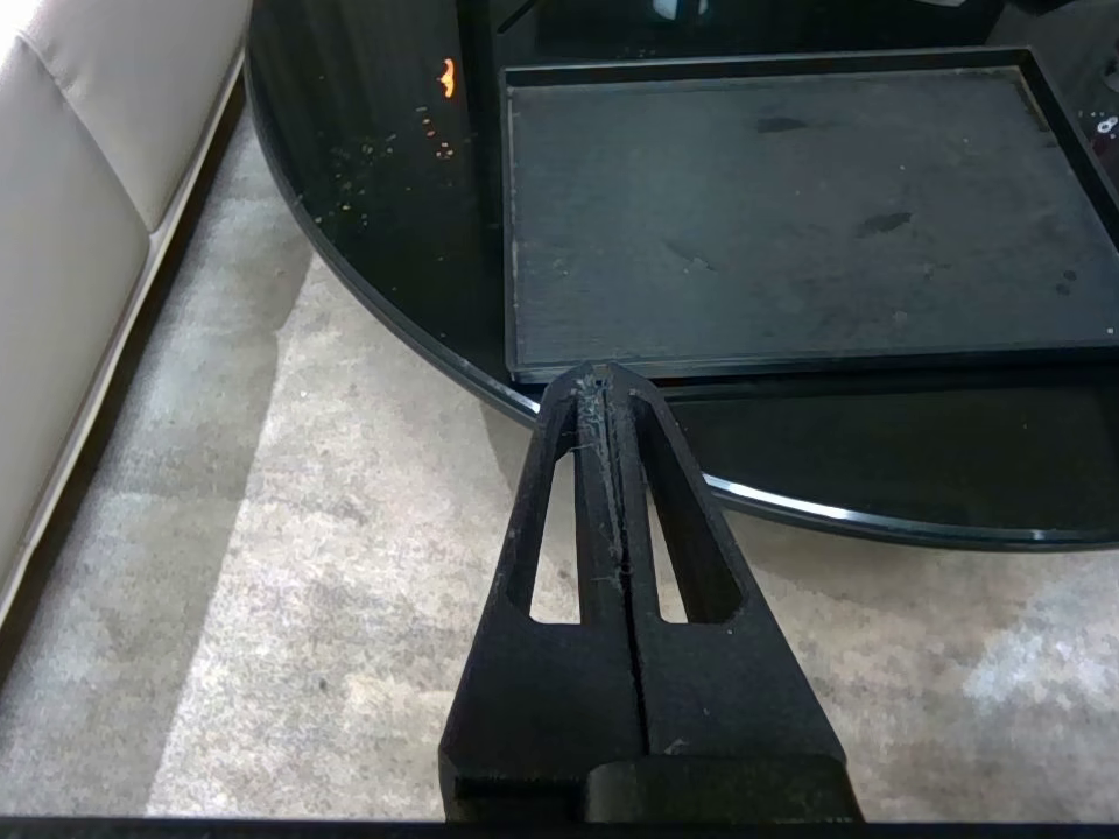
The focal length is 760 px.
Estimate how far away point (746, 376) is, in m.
0.41
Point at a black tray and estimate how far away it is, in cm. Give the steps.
Pixel: (785, 213)
Endpoints: (504, 226), (1116, 199)
Size in the image = √((1116 - 504)² + (226 - 199)²) = 613 px
True size ≈ 36.2 cm
Distance = focal length × true size / size in the image = 760 × 36.2 / 613 = 44.9 cm
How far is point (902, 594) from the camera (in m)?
0.79
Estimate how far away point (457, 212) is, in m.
0.47
